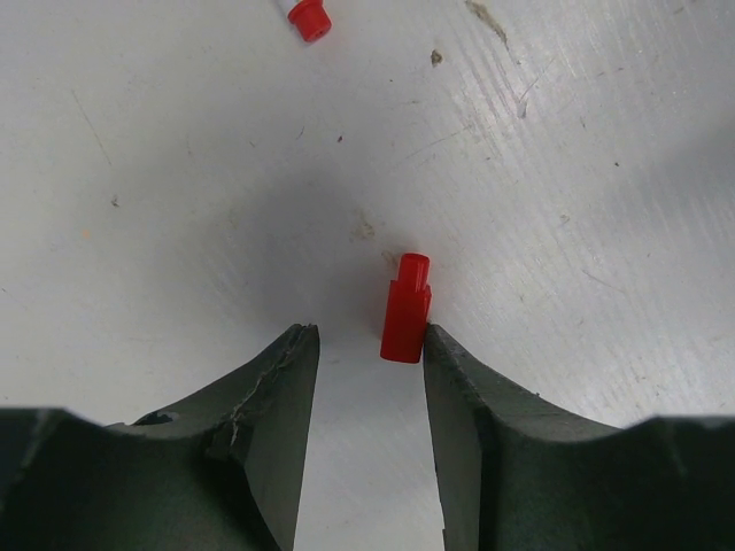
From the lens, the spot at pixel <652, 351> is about 148 mm away.
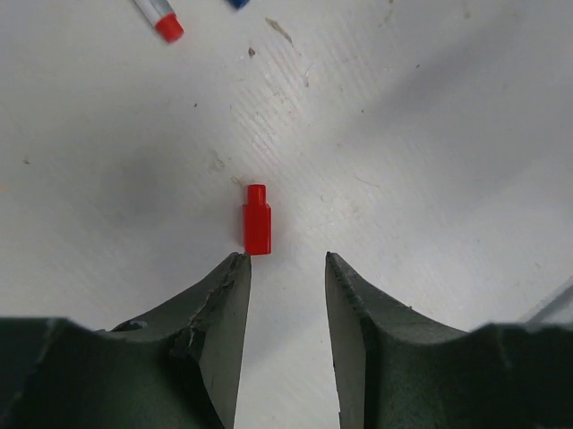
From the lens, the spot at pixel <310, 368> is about 207 mm away.
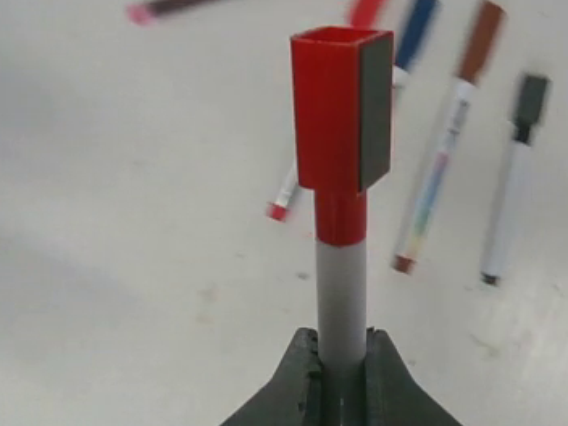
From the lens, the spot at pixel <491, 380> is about 306 mm away.
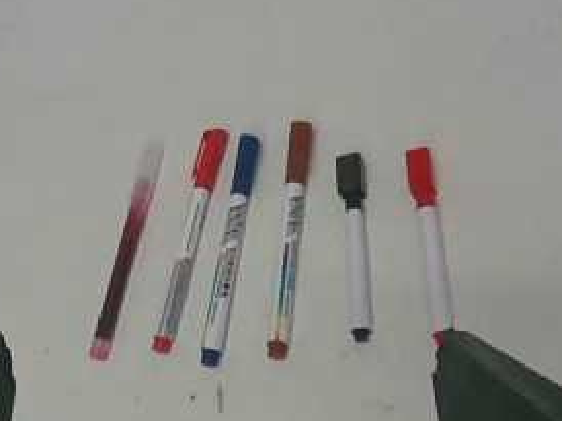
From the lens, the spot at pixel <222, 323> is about 424 mm away.
